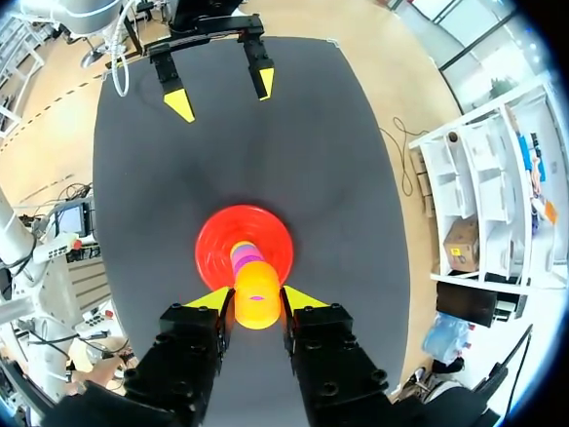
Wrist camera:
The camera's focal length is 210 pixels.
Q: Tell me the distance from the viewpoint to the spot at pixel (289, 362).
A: about 359 millimeters
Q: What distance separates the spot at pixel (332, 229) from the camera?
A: about 394 millimeters
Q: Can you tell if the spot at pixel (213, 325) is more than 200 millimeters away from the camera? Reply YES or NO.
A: NO
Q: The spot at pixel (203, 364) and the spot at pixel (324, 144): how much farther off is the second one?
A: about 341 millimeters
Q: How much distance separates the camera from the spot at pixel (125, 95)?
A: about 309 millimeters
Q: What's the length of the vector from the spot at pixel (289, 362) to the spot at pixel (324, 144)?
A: about 465 millimeters
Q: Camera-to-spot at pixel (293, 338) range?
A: about 86 millimeters
